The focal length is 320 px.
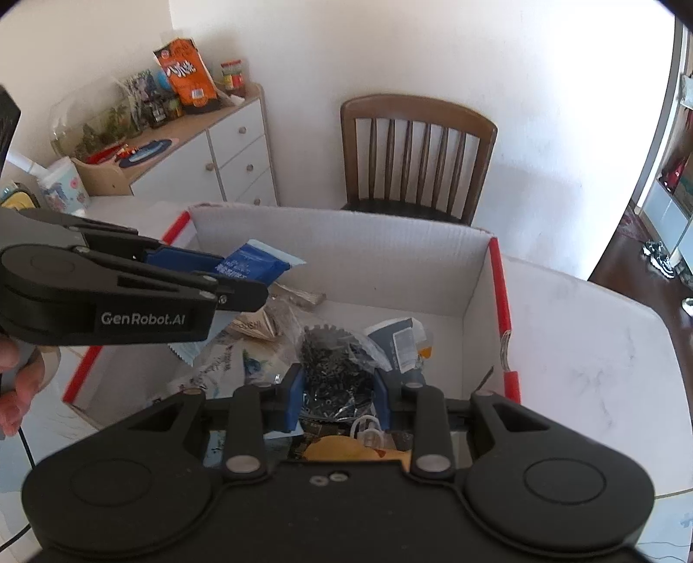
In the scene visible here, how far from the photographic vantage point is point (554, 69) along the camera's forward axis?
56.6 cm

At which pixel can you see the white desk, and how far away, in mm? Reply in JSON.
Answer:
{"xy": [585, 347], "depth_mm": 280}

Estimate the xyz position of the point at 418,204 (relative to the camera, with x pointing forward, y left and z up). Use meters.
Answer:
(1.013, -0.260, 0.301)

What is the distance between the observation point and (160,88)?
76.7 cm

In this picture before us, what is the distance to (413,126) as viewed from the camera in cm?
85.5

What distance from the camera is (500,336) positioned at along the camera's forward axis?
7.24 inches

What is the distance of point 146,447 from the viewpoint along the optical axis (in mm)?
55

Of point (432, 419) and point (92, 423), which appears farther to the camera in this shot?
point (92, 423)

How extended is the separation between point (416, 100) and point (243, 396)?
933 mm

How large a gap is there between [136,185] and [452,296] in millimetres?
636

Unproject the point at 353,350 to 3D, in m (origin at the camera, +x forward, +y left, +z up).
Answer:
(0.138, -0.006, -0.024)

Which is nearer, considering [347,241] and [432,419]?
[432,419]

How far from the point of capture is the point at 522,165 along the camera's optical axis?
32.48 inches

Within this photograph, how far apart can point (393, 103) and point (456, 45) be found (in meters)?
0.263

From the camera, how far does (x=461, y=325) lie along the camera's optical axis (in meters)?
0.307

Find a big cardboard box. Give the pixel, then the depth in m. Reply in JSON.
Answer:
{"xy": [390, 256], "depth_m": 0.273}

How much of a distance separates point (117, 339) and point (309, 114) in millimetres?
1037

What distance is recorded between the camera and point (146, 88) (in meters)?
0.738

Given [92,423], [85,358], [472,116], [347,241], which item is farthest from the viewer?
[472,116]
